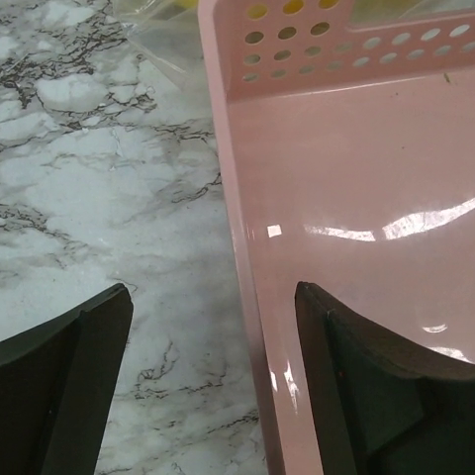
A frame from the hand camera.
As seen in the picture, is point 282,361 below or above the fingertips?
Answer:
below
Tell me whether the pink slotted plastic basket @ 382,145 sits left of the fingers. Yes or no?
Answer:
no
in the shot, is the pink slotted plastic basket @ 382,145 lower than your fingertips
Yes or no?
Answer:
no
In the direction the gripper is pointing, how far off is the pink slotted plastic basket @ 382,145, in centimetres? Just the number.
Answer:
10.2
